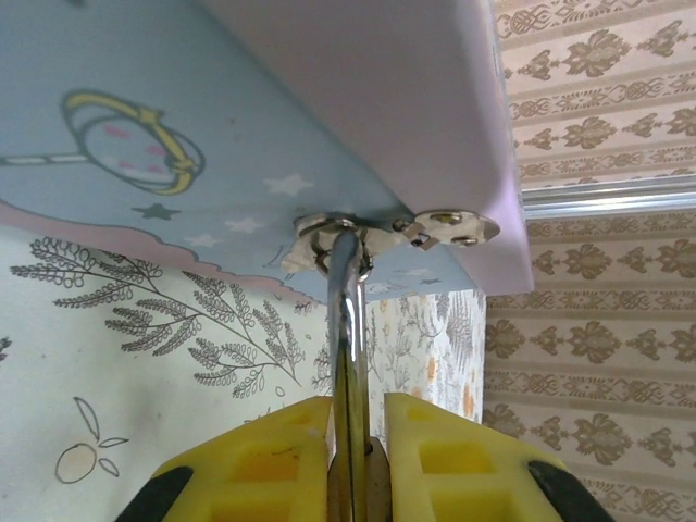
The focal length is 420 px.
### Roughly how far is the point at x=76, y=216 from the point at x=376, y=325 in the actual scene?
Approximately 7.6 inches.

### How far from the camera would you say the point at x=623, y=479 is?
Around 22.1 inches.

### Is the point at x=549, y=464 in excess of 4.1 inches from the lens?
no

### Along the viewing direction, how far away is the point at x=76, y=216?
The point at x=76, y=216 sits about 2.8 inches away.

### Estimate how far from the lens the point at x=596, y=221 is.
The depth is 29.2 inches.

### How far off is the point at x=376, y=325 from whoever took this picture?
Its depth is about 9.8 inches.

